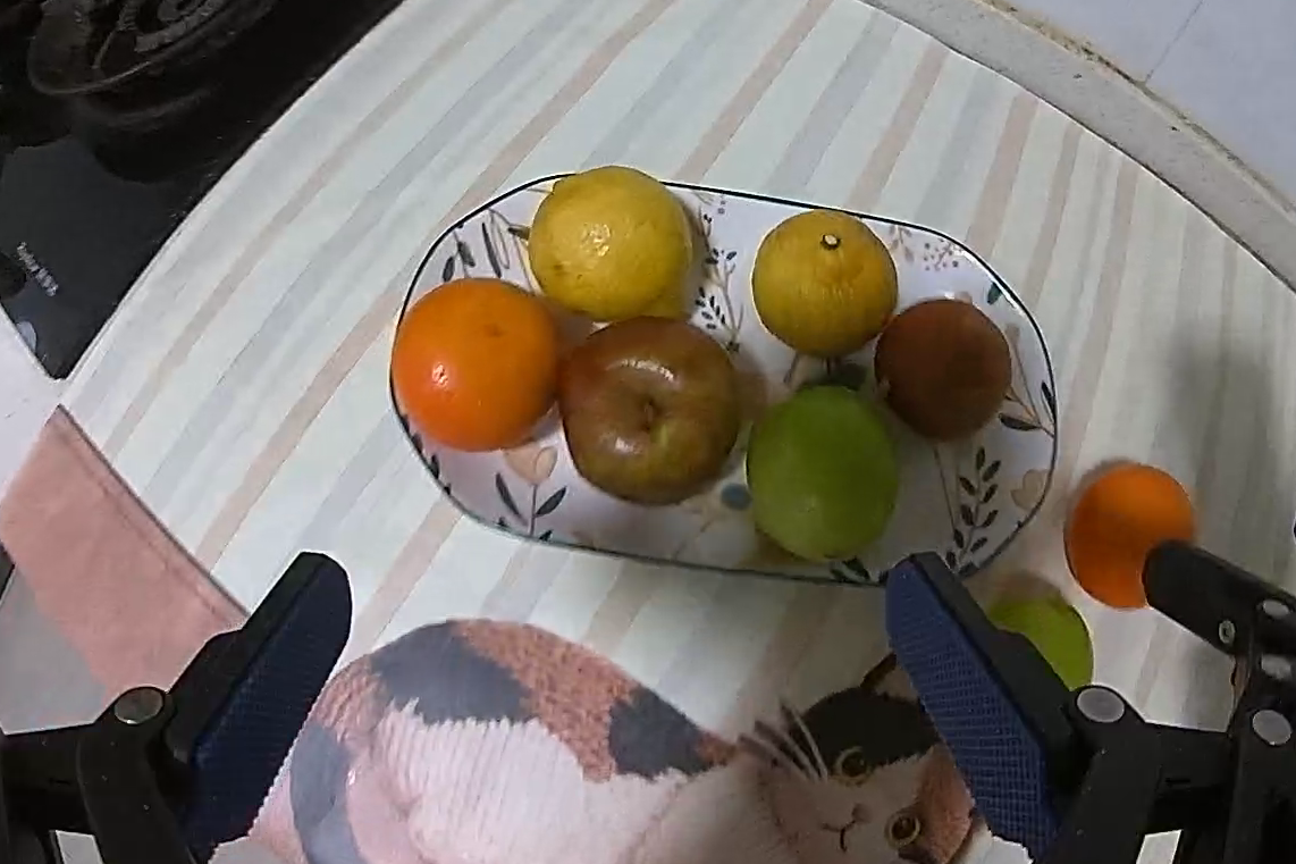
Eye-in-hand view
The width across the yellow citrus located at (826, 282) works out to fifty-seven millimetres.
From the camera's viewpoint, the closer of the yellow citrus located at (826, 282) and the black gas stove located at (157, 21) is the yellow citrus.
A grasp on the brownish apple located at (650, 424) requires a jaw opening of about sixty-four millimetres.
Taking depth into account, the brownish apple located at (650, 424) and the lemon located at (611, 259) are sixty-three millimetres apart.
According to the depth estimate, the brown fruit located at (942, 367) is two hundred thirty-four millimetres from the camera.
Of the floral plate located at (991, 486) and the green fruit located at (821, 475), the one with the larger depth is the floral plate.
